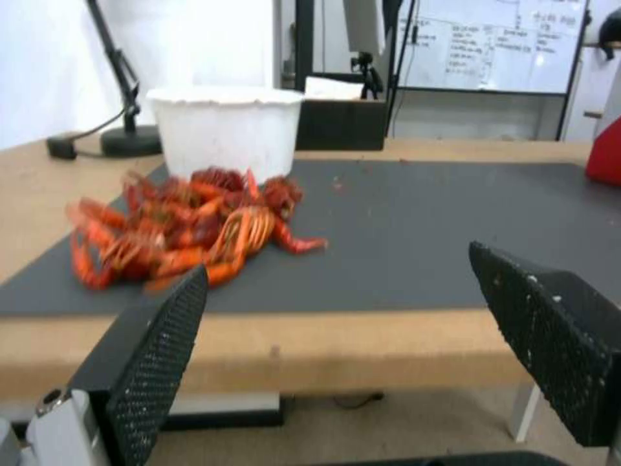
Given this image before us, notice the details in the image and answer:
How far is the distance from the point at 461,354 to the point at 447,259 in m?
0.105

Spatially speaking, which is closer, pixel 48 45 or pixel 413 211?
pixel 413 211

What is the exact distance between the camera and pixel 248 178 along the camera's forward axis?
1.261 feet

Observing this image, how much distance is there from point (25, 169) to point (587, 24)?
332.8 centimetres

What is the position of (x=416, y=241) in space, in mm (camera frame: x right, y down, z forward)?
(107, 4, 314)

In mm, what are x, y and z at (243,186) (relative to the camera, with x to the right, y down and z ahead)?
(-83, -47, 395)

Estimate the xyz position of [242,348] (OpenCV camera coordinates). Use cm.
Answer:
(-4.1, 5.2, 19.2)

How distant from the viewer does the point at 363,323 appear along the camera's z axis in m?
0.213

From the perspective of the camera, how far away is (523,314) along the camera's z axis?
0.298 ft

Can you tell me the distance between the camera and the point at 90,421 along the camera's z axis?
0.068 metres

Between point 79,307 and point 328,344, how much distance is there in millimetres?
175

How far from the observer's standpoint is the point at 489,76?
2.440 m

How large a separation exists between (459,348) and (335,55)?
251.3 cm

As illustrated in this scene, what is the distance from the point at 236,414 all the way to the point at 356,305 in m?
0.976

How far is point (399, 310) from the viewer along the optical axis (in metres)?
0.224

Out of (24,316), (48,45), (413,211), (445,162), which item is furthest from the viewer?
(48,45)

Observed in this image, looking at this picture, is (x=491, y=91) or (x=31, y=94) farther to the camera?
(x=491, y=91)

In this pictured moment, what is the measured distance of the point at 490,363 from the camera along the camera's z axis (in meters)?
0.194

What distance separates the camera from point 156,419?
0.279 feet

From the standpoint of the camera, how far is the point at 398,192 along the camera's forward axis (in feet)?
1.443

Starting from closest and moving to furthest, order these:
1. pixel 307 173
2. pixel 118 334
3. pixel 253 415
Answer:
pixel 118 334, pixel 307 173, pixel 253 415

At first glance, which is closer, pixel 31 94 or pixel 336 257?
pixel 336 257

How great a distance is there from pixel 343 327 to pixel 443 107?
290.1 cm
